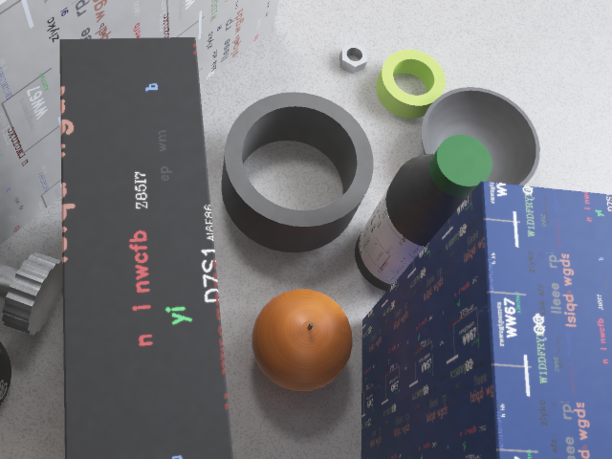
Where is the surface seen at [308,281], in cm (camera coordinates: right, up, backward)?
(0.2, -3.5, -50.6)

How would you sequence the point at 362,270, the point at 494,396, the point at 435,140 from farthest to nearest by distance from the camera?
1. the point at 435,140
2. the point at 362,270
3. the point at 494,396

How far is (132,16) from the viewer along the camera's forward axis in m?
0.412

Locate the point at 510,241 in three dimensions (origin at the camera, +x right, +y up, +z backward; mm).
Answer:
(80, -5, -292)

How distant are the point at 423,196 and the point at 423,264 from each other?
50 millimetres

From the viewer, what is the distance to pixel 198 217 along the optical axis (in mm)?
302

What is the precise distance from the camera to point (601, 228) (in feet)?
0.985

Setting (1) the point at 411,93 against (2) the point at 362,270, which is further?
(1) the point at 411,93

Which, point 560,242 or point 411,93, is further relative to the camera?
point 411,93

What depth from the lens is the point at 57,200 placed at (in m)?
0.501

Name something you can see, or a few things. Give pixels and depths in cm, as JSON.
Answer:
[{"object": "nut", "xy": [356, 53], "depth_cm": 57.7}]

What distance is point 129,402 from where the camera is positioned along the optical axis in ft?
0.891

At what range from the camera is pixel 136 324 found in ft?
0.926

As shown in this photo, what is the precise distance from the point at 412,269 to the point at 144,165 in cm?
15.5

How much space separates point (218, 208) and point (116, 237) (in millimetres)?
224

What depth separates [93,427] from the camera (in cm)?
26.6

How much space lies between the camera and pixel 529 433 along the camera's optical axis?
0.264 metres

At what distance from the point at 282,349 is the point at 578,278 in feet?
0.633
